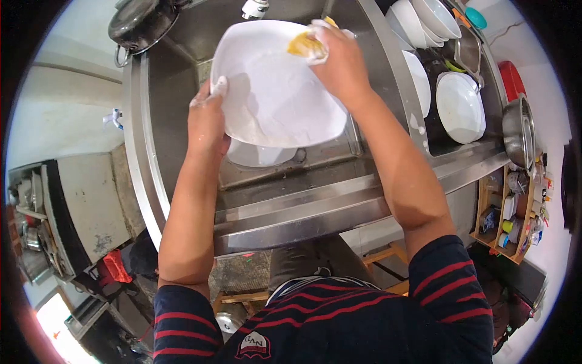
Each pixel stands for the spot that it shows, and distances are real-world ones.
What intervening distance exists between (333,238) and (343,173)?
301mm

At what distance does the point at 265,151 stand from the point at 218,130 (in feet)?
1.09

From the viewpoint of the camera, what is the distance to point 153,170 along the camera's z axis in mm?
301

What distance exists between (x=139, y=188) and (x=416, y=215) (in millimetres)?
506

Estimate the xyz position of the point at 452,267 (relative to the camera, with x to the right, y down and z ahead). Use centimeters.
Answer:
(22.0, 11.2, 16.6)

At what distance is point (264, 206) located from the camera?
0.32 m

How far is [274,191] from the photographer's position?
1.810 ft

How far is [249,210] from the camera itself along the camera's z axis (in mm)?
320

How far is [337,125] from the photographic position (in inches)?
12.05

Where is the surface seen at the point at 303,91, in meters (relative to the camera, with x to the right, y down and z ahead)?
(0.020, -0.162, 0.291)

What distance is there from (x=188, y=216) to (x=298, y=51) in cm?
29.8

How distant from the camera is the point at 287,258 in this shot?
61.8 centimetres

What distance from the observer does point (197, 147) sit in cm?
22.2

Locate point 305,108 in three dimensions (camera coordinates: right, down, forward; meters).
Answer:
(0.022, -0.131, 0.295)

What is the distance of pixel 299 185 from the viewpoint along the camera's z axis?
55.7cm

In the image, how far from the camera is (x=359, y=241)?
138.7cm
